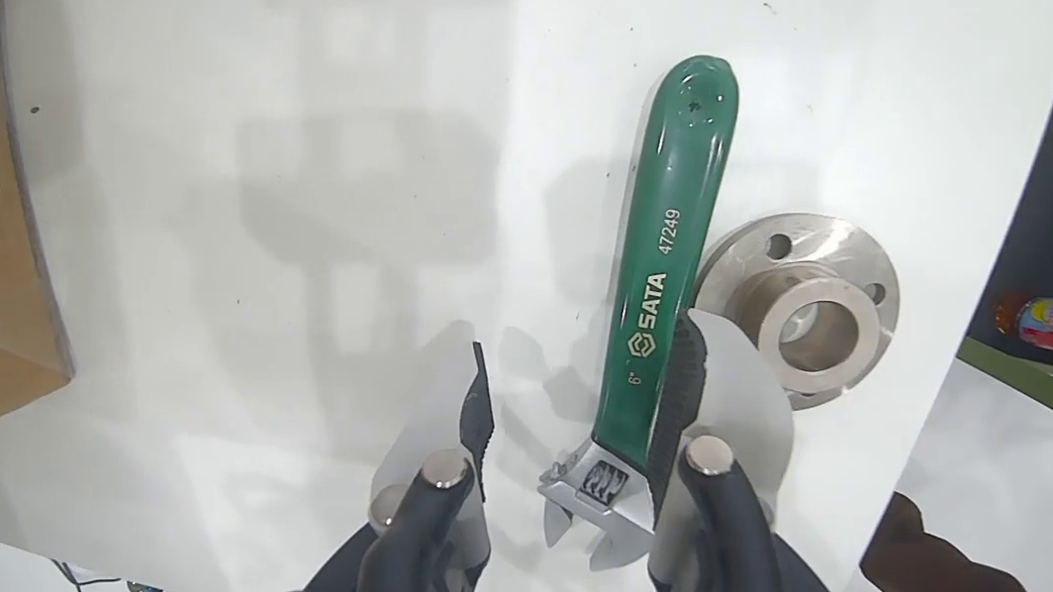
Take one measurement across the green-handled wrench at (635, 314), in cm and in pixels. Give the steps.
Actual size ≈ 13.7 cm
Endpoints: (593, 524), (686, 60)
Size in the image = √((686 - 593)² + (524 - 60)²) = 473 px
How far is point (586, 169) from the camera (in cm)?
12.9
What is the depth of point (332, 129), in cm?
12.9
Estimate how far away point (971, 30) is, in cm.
11.2
